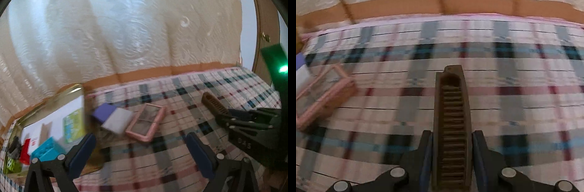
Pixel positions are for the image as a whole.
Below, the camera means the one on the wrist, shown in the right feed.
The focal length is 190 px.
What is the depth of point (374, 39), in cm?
21.9
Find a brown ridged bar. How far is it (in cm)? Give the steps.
Pixel: (451, 121)
Edges: (433, 128), (472, 130)
Size in pixels = √((472 - 433)² + (130 - 128)²) = 39 px
Physical size ≈ 2.5 cm
Depth = focal length × physical size / size in pixels = 190 × 2.5 / 39 = 12.2 cm
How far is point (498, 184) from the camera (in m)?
0.075
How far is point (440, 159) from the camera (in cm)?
11.0
